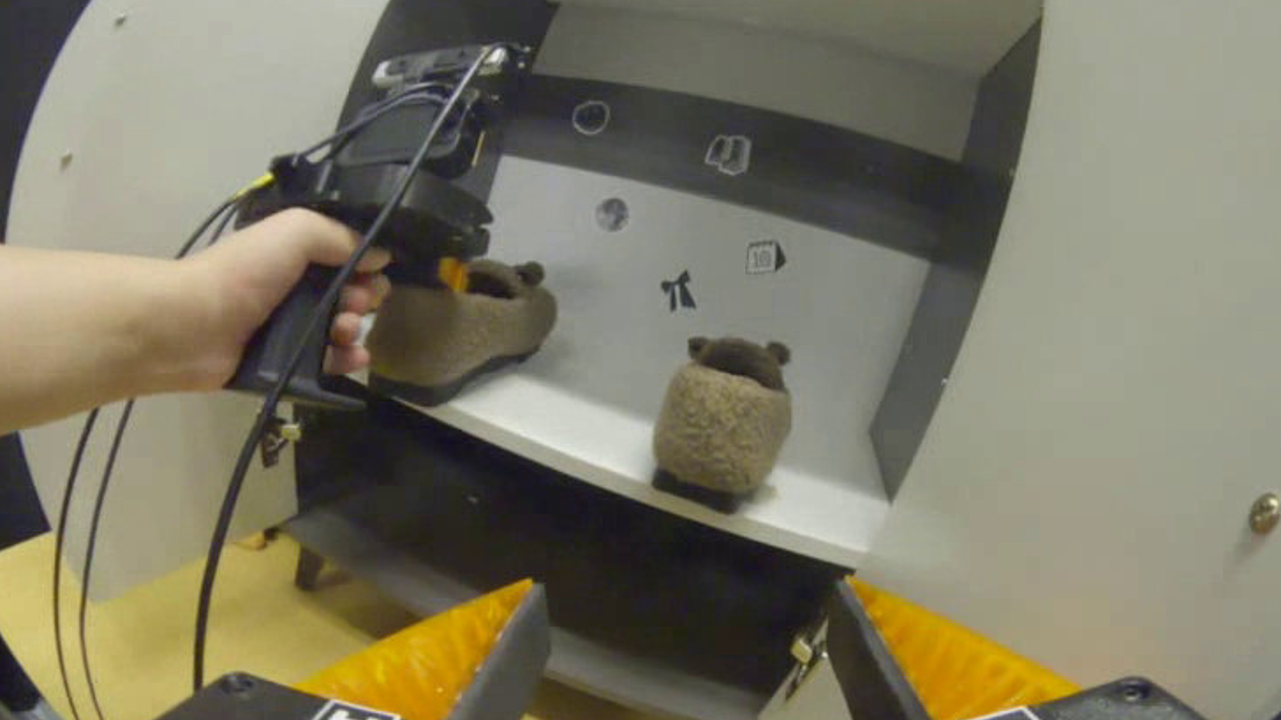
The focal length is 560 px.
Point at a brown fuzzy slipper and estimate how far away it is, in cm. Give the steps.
Location: (723, 426)
Endpoints: (666, 398), (785, 437)
Size in the image = sqrt((785 - 666)**2 + (437 - 398)**2) = 125 px
Physical size ~ 7.2 cm
Depth = focal length * physical size / size in the image = 560 * 7.2 / 125 = 32.3 cm
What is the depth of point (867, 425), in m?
0.57
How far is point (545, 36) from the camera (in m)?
0.56
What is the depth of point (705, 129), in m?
0.55
